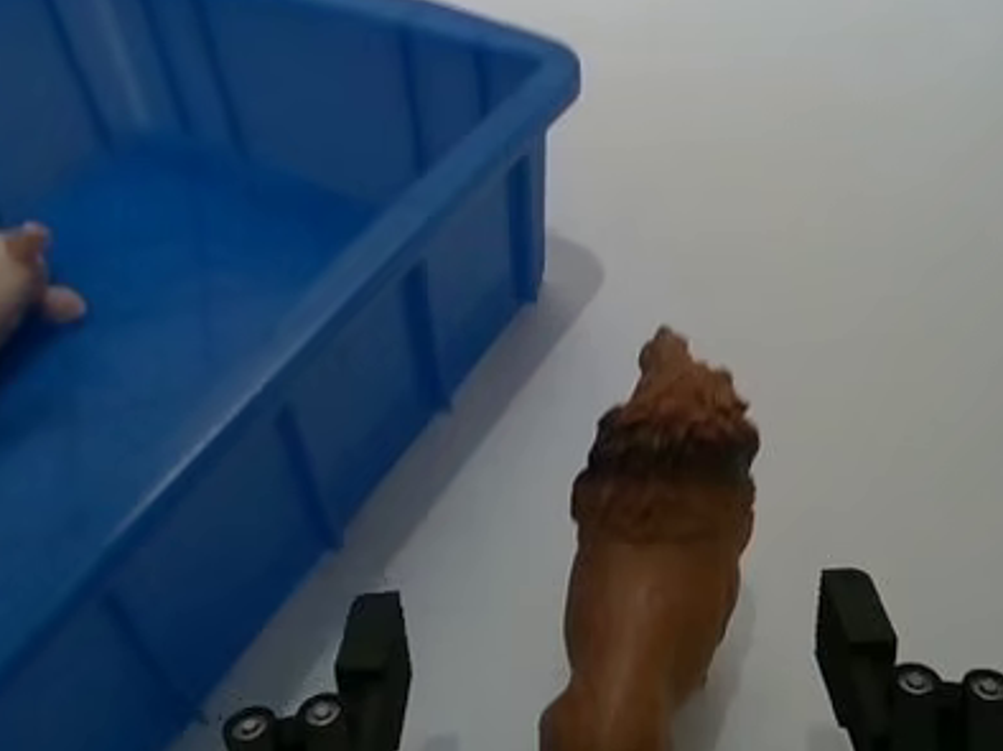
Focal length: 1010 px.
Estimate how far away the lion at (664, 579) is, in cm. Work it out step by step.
Actual size ≈ 3.1 cm
Endpoints: (574, 567), (738, 590)
Size in the image = √((738 - 574)² + (590 - 567)²) = 166 px
Distance = focal length · actual size / size in the image = 1010 · 3.1 / 166 = 18.9 cm
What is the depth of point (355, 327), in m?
0.199
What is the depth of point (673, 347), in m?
0.192
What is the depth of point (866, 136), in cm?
35.9
